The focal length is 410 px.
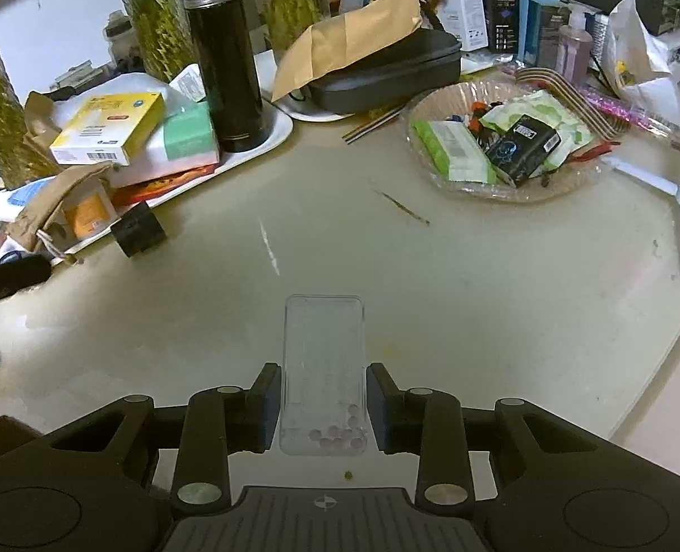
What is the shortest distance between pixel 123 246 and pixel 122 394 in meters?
0.15

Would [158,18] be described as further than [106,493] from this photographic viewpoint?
Yes

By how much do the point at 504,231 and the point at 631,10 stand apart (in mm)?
431

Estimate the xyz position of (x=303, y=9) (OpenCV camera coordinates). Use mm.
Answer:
(-54, -414, 556)

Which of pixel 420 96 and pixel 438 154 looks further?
pixel 420 96

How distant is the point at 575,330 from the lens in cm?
29.9

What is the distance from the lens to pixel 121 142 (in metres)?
0.38

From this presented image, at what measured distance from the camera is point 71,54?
749 millimetres

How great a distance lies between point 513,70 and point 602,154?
0.727 feet

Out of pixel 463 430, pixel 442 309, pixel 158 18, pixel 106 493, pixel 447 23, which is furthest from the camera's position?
pixel 447 23

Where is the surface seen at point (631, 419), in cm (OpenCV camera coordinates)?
(22.2, 10.9, 24.9)

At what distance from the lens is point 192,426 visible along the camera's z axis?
0.08 meters

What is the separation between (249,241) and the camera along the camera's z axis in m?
0.39

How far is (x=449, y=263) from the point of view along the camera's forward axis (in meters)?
0.35

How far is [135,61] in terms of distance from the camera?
0.67m

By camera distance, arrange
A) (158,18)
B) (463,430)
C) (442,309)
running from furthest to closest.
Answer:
(158,18)
(442,309)
(463,430)

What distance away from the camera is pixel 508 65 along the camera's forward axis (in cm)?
53.6

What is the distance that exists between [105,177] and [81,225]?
66 millimetres

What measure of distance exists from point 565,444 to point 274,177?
16.72 inches

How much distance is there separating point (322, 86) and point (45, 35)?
0.80 m

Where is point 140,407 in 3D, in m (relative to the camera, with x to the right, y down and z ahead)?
(-0.043, 0.029, 0.081)

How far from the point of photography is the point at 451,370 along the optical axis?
0.29m

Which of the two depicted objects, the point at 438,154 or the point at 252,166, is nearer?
the point at 438,154
